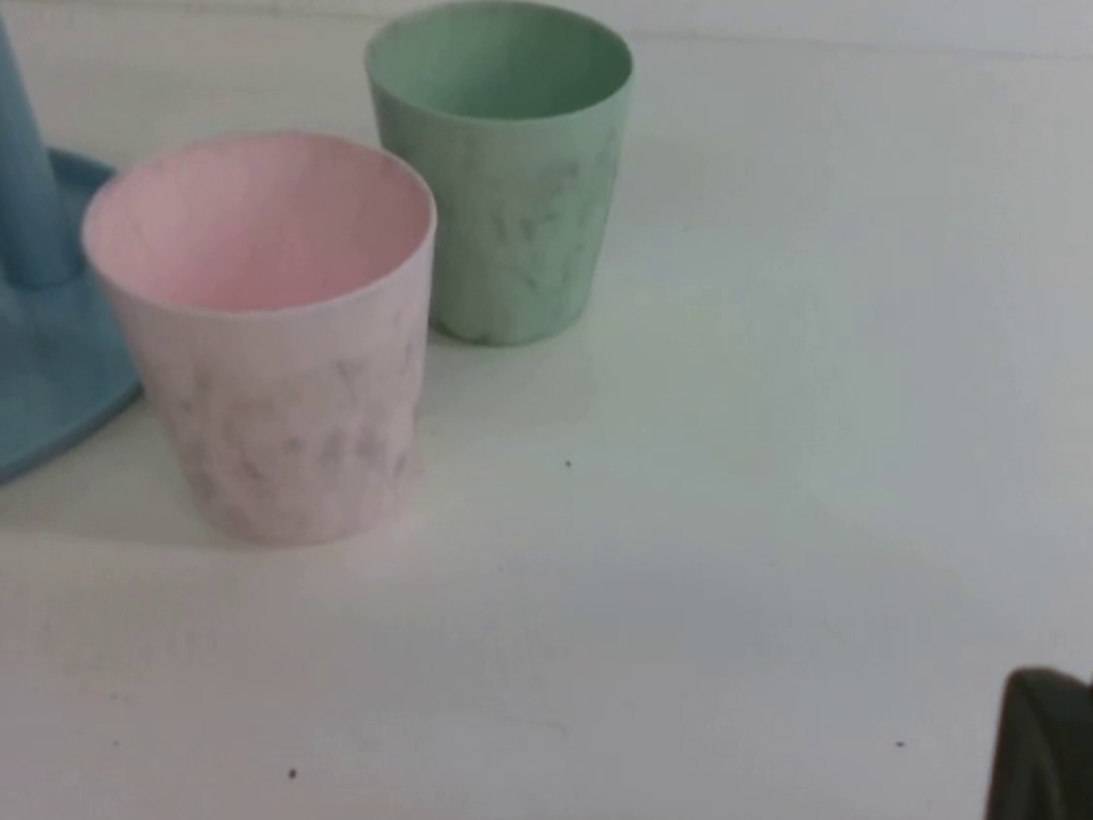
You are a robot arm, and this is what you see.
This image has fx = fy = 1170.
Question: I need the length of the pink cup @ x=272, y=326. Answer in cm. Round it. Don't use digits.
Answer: Ten centimetres

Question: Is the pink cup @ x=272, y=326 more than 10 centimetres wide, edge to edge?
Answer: No

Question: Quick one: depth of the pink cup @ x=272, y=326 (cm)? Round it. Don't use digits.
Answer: Twenty-five centimetres

